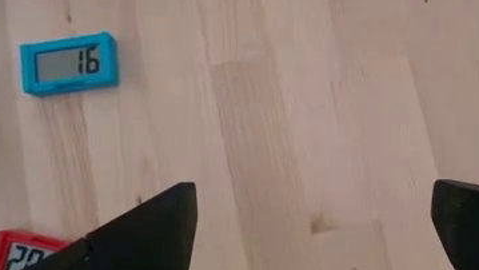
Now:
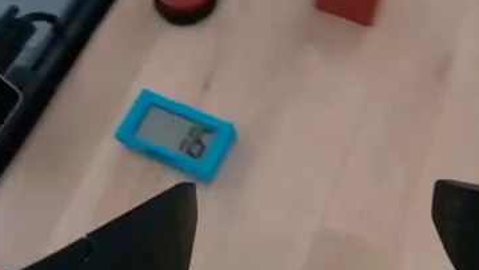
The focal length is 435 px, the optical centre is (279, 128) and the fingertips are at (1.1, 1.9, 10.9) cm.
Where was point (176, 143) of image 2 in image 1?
[75, 70]
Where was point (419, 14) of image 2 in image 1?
out of view
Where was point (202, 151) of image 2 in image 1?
[97, 65]
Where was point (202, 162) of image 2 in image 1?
[102, 72]
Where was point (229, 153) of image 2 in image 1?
[117, 54]
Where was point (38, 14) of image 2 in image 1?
out of view
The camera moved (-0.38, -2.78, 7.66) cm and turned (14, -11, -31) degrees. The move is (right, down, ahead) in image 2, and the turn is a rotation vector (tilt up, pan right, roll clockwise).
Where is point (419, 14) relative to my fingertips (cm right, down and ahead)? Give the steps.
In image 1: out of view, so can't triangulate
Depth by eye ≈ 29.8 cm
Right of the camera = (x - centre x) * depth / focal length = (419 - 279) * 29.8 / 435 = 9.6 cm
Down from the camera = (y - centre y) * depth / focal length = (14 - 128) * 29.8 / 435 = -7.8 cm
From the fingertips = (right, down, depth) - fingertips = (9.6, -7.8, 29.8) - (1.1, 1.9, 10.9) = (8.5, -9.7, 18.9) cm
Between the fingers? no
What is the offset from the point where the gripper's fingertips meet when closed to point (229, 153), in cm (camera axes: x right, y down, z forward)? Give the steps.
In image 1: (117, 54)
Lens distortion: small
Corrected for the turn = (117, 54) rotated by (-14, 11, 31) degrees = (236, 111)
Parallax in y = 111 - 153 = -42 px
Pixels from centre = 111 - 128 = -17 px
Depth = (focal length * move down - pixels from centre * move ahead) / parallax = (435 * (-2.78) - (-17) * 7.66) / (-42) = (-1209.3 - (-130.22)) / (-42) = -1079.08 / (-42) = 25.7 cm
Right of the camera = (x - centre x) * depth / focal length = (229 - 279) * 25.7 / 435 = -3.0 cm
Down from the camera = (y - centre y) * depth / focal length = (153 - 128) * 25.7 / 435 = 1.5 cm
From the fingertips = (right, down, depth) - fingertips = (-3.0, 1.5, 25.7) - (1.1, 1.9, 10.9) = (-4.1, -0.4, 14.8) cm
Between the fingers? no
